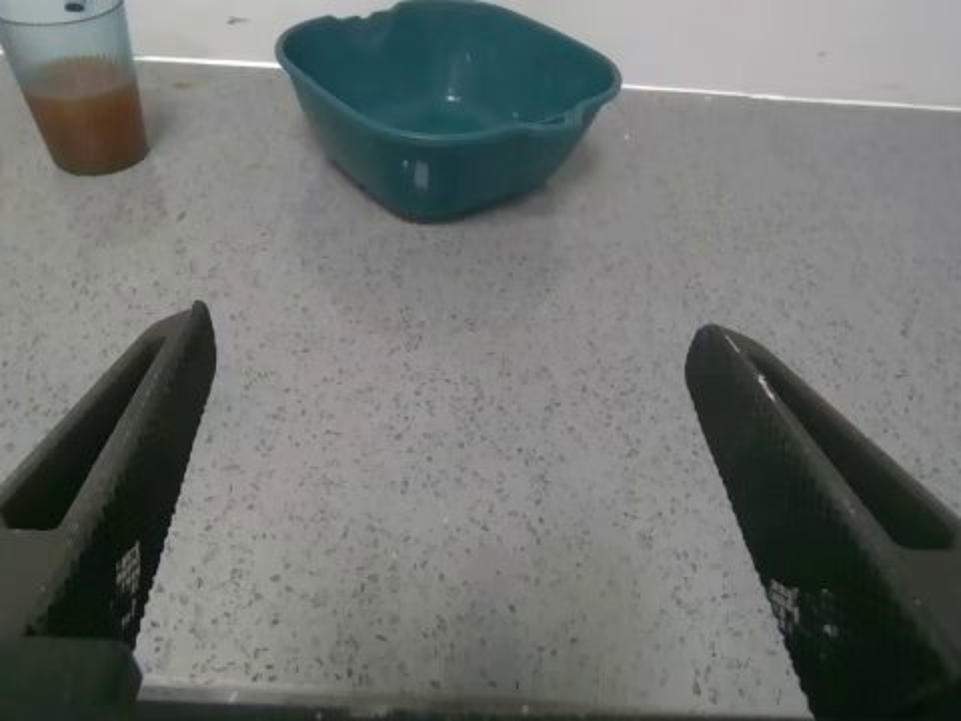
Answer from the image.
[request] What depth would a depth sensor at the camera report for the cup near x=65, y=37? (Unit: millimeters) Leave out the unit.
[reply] 415
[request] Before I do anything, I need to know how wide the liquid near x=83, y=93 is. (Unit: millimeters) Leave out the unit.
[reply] 71
